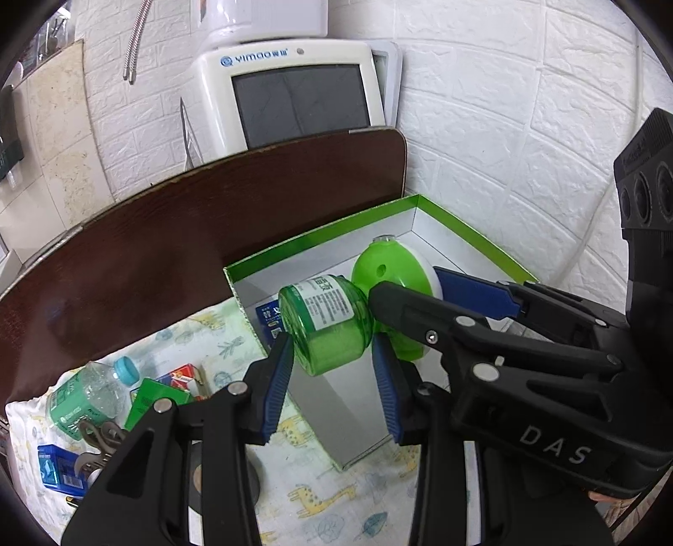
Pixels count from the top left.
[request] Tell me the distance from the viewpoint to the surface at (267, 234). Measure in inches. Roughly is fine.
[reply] 10
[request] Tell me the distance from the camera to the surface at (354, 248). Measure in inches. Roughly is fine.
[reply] 13
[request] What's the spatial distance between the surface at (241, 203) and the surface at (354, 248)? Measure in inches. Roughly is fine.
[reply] 6
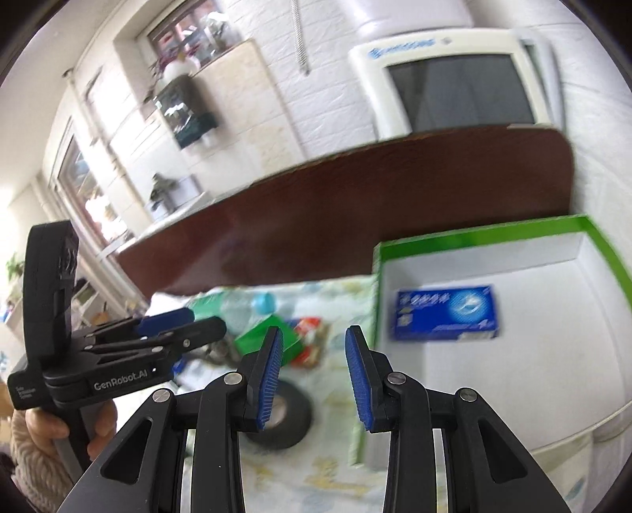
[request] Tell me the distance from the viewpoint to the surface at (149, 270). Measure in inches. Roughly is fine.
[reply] 17
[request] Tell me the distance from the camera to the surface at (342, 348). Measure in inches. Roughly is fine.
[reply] 10
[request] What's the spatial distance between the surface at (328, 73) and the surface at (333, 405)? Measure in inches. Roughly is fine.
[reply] 30
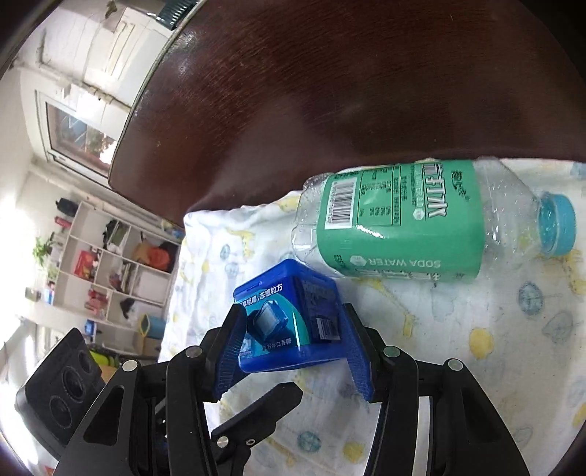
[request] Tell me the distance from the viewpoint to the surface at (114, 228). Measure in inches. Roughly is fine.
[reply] 63
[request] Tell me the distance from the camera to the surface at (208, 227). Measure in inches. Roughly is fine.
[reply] 11
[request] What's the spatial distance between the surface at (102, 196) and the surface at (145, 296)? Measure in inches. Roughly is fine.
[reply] 41
